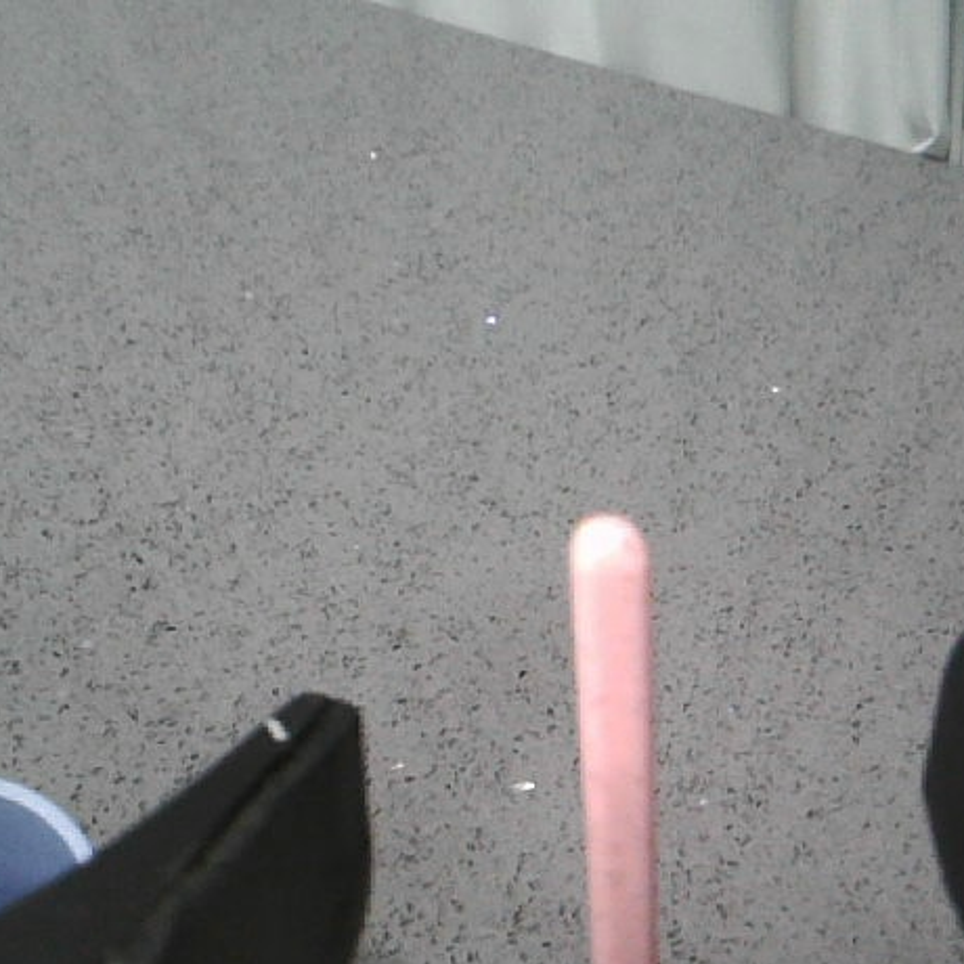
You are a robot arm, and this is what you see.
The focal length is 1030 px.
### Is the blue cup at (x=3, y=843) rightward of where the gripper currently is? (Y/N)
N

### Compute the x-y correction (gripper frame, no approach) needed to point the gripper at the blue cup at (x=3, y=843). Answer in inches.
left: 4.6 in; down: 2.4 in

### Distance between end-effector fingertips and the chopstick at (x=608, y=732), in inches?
0.6 in

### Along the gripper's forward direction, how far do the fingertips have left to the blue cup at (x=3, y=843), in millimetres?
58 mm

